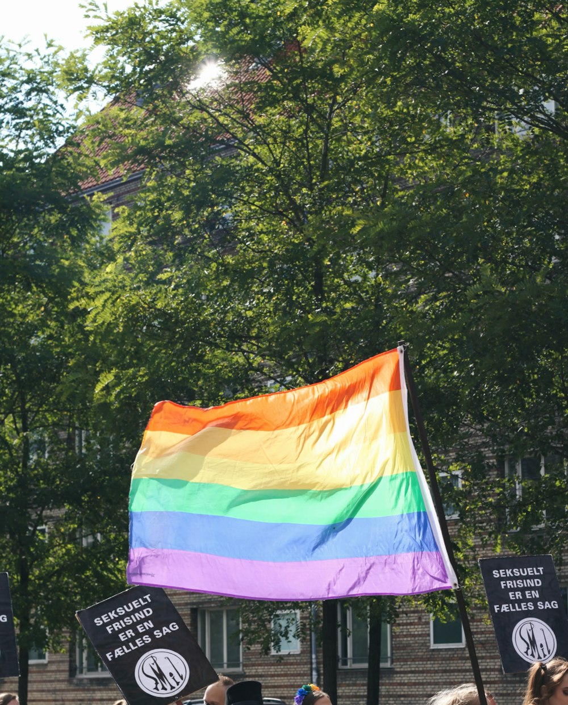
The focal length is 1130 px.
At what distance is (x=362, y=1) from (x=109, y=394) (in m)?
6.79

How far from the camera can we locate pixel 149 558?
7.09 m

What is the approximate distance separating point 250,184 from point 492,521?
6607 mm

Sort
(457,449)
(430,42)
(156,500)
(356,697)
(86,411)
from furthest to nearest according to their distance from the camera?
1. (356,697)
2. (86,411)
3. (457,449)
4. (430,42)
5. (156,500)

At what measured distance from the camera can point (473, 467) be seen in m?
15.8

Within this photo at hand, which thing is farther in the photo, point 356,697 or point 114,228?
point 356,697

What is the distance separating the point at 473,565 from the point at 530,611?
40.5 feet

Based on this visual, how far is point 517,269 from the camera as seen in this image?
1434 cm

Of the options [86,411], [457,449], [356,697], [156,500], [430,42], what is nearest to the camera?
[156,500]

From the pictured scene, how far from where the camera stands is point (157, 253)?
18688 mm

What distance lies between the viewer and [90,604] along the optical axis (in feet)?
70.4

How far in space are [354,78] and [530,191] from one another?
10.6 ft

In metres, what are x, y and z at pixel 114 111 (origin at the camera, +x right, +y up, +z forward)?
(-2.83, 4.03, 18.77)

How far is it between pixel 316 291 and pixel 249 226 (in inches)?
88.1

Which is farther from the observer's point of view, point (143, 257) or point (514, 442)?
point (143, 257)

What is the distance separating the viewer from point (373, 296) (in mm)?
17062

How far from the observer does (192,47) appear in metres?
18.0

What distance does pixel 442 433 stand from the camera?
1521cm

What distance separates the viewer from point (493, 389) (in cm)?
1444

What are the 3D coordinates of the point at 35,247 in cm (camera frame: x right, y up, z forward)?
(-494, 209, 2236)

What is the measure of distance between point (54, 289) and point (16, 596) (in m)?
5.86

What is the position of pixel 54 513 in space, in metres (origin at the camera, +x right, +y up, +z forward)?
(-6.83, -4.78, 33.44)

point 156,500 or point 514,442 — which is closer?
point 156,500
